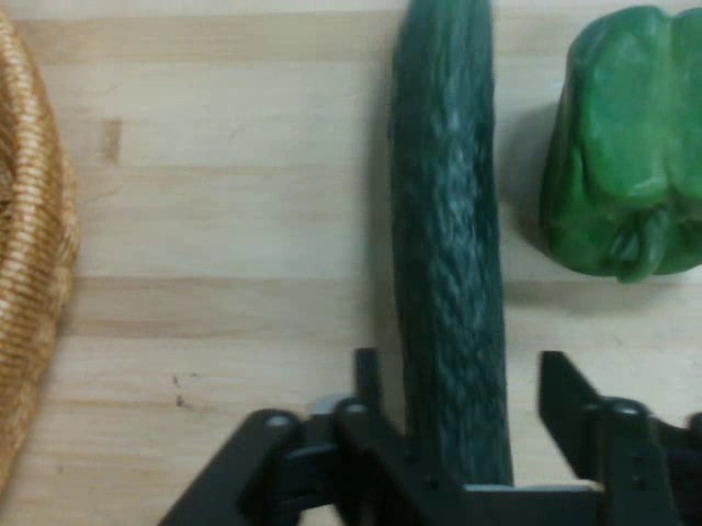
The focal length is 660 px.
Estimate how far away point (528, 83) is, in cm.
27.3
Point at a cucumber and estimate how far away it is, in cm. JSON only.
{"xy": [445, 218], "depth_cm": 20.1}
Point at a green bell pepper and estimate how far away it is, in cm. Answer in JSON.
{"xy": [630, 152], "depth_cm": 19.2}
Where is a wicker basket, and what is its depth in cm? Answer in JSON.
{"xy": [27, 274], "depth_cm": 19.7}
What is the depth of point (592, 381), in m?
0.240
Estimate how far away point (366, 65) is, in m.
0.279
